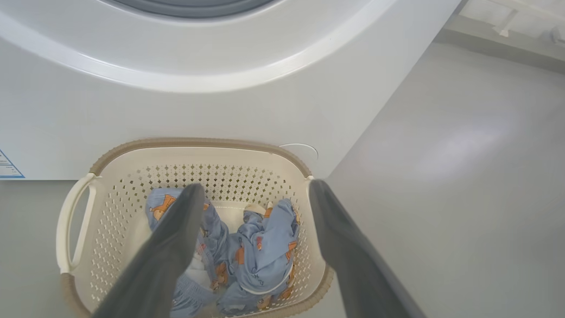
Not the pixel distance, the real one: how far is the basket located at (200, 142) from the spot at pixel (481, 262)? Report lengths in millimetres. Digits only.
615
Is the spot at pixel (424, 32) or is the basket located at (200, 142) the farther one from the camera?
basket located at (200, 142)
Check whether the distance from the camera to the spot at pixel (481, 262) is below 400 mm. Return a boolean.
False
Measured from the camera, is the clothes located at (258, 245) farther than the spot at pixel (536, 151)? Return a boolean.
False
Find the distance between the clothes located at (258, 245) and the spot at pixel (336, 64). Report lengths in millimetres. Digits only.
245
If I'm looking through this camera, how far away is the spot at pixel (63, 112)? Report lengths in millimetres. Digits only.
293
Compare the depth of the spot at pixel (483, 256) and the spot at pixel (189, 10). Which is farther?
spot at pixel (483, 256)
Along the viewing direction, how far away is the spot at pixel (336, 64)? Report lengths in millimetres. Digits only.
322
